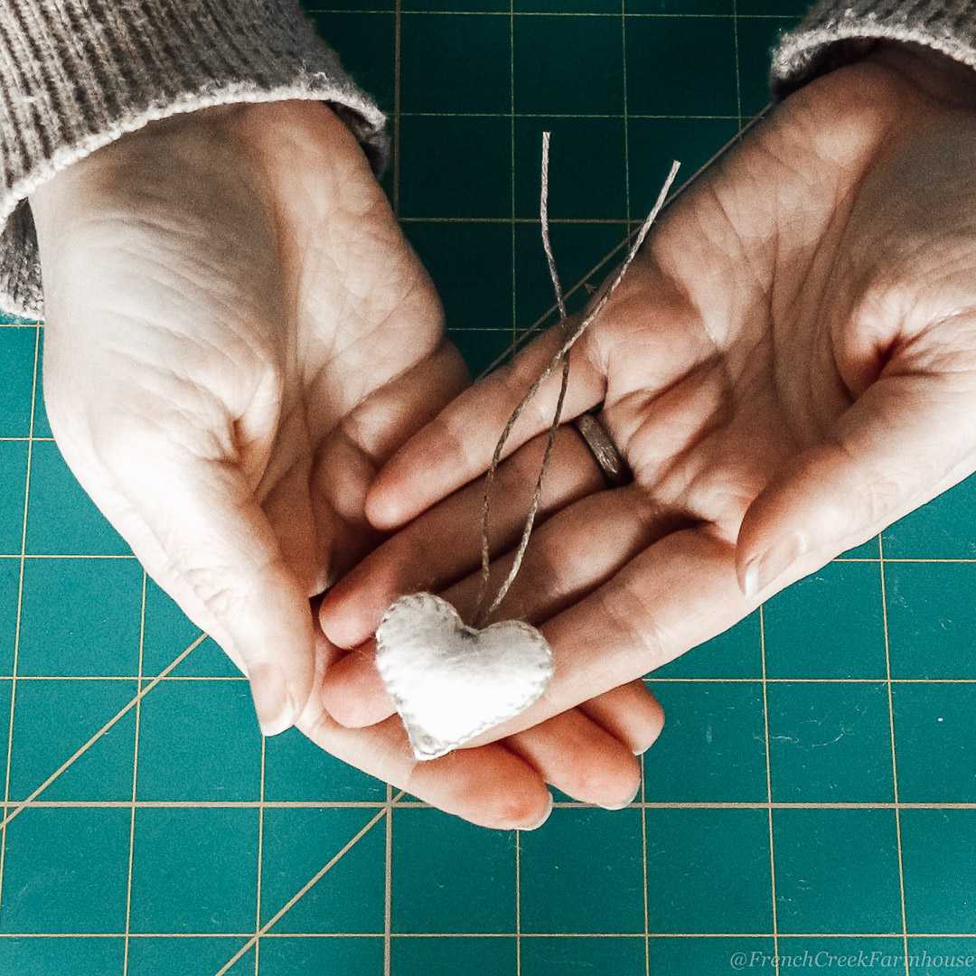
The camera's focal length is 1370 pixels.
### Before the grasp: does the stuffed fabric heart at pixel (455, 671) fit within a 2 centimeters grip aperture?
No.

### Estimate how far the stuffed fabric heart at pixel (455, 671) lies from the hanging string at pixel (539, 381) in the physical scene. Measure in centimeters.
That's roughly 5.6 centimeters.

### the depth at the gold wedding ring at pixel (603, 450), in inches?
Roughly 10.8 inches.

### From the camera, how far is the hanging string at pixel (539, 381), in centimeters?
25.2 centimeters.

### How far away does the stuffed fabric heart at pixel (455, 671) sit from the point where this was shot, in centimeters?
Roughly 23.8 centimeters from the viewpoint.

